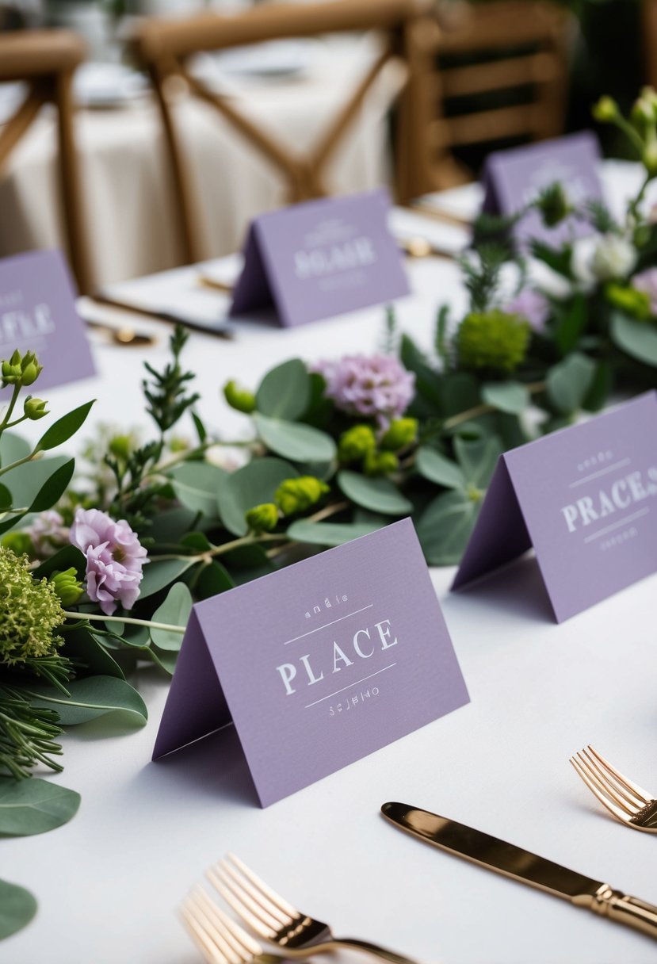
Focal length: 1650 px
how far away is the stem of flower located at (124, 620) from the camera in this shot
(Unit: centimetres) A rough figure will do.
63 cm
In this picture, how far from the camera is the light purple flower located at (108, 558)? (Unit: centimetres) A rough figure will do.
63 cm
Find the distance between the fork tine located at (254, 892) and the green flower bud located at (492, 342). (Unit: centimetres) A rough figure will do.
37 cm
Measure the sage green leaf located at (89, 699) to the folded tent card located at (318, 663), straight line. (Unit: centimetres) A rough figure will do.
9 cm
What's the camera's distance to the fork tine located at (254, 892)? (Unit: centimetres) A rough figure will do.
55 cm
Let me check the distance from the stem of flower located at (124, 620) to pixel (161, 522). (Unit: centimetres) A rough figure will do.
9 cm
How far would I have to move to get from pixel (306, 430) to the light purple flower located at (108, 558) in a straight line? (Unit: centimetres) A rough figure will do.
16 cm
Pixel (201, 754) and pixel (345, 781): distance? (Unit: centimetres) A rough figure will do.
6 cm
